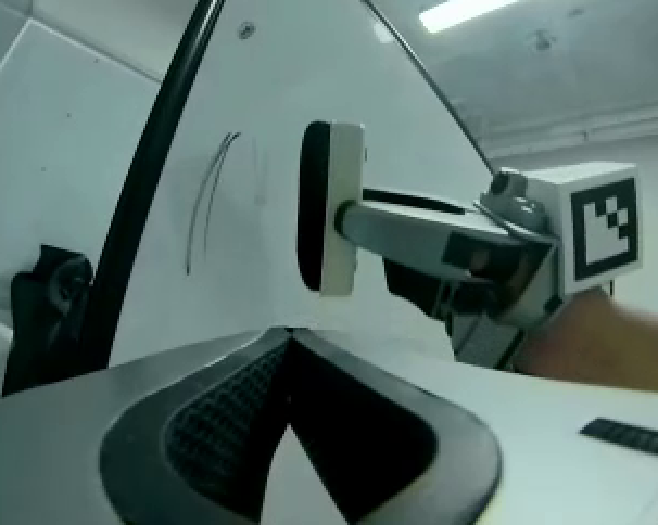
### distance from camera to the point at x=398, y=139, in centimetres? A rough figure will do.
47

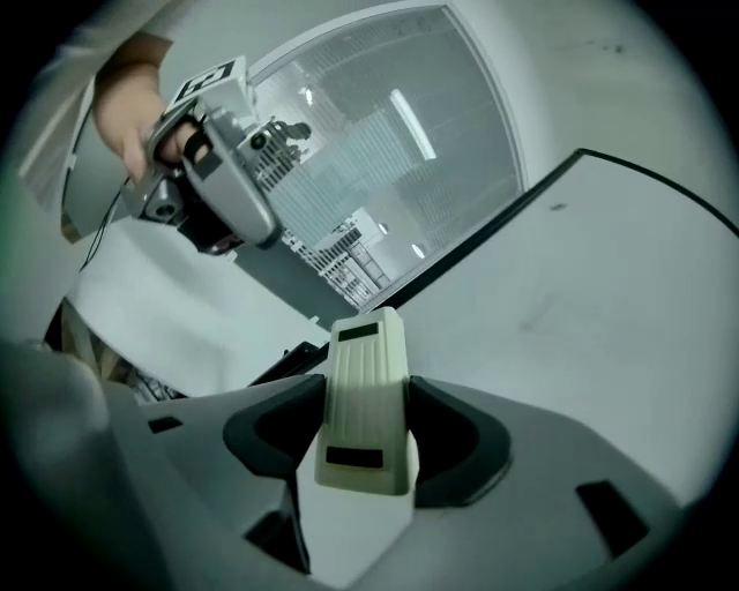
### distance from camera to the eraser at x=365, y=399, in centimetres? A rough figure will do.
9

